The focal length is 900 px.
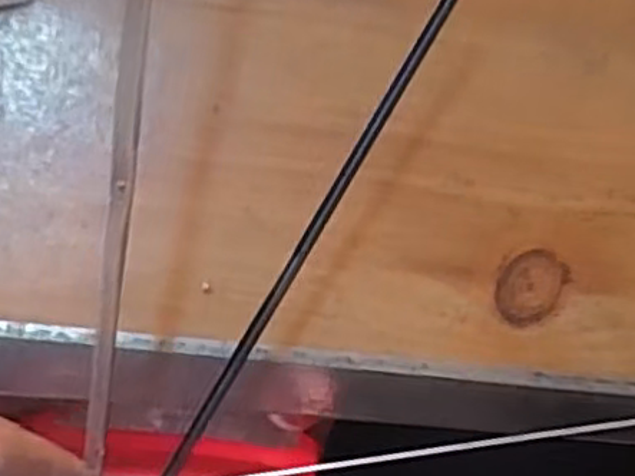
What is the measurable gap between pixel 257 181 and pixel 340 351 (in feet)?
0.15

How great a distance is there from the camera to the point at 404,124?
22.5 cm

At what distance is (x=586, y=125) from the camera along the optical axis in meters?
0.23

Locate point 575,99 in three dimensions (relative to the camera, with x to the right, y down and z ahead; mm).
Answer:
(66, -35, 234)

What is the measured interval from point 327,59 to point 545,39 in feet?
0.18

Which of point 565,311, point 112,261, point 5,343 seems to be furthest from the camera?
point 565,311

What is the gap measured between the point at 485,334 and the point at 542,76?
67 millimetres

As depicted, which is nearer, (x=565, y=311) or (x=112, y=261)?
(x=112, y=261)

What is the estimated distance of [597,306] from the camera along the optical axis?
0.23 meters

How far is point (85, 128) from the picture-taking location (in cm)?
21.8

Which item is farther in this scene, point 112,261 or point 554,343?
point 554,343

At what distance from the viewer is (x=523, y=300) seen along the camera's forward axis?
230mm

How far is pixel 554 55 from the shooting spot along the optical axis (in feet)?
0.76

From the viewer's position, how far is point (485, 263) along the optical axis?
229 millimetres

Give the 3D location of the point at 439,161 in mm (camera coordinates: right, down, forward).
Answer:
(30, -19, 227)

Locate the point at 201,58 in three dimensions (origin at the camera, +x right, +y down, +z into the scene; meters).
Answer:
(-0.028, -0.044, 0.221)

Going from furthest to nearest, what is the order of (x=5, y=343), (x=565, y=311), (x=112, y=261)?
(x=565, y=311) → (x=5, y=343) → (x=112, y=261)

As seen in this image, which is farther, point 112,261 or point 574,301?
point 574,301

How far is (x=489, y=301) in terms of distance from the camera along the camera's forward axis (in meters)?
0.23

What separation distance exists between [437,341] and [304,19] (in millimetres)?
87

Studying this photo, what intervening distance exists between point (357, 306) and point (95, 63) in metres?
0.09

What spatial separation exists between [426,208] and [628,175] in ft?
0.18

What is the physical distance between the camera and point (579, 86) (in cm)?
23.4
